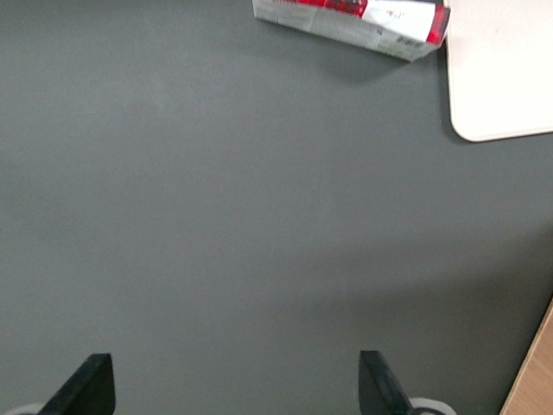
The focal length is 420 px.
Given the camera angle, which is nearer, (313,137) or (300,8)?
(300,8)

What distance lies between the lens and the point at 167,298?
1.966 feet

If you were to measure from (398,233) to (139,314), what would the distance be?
0.387 metres

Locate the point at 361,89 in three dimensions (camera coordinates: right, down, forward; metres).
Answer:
(0.110, -0.153, 0.557)

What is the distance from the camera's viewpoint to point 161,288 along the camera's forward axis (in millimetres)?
597

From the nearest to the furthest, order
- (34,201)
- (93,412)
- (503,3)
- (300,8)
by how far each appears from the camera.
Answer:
(93,412) < (300,8) < (503,3) < (34,201)

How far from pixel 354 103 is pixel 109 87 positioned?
1.067 ft

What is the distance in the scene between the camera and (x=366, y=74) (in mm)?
554

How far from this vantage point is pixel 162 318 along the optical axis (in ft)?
1.981

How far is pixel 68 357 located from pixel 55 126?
339mm

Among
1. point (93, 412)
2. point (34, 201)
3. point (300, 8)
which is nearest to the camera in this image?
point (93, 412)

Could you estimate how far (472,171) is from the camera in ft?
1.882

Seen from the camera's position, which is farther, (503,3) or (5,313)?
(5,313)

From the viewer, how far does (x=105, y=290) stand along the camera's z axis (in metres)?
0.597

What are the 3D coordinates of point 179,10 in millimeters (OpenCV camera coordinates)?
(-124, -253, 543)

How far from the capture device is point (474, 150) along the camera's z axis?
1.868ft

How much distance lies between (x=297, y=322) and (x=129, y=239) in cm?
26.6

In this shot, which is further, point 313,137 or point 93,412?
point 313,137

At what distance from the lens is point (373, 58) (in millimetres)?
551

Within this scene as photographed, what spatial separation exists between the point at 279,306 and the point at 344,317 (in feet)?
0.312

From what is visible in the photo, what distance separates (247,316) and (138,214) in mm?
212

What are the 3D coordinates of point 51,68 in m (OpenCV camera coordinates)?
(-0.298, -0.183, 0.552)

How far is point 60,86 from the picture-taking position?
1.821 feet
